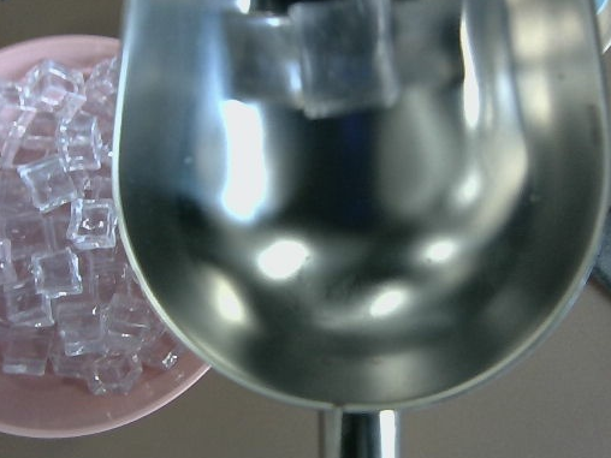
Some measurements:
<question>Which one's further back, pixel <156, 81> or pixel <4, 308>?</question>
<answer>pixel <4, 308></answer>
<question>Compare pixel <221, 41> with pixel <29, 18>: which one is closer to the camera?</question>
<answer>pixel <221, 41></answer>
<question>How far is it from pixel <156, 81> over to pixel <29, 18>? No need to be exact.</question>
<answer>14 inches</answer>
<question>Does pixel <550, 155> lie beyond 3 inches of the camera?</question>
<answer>yes</answer>
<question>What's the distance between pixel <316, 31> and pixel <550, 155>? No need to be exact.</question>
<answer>2 inches</answer>
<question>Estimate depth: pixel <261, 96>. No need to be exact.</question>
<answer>5 inches</answer>
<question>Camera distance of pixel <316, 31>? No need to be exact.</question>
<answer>5 inches</answer>
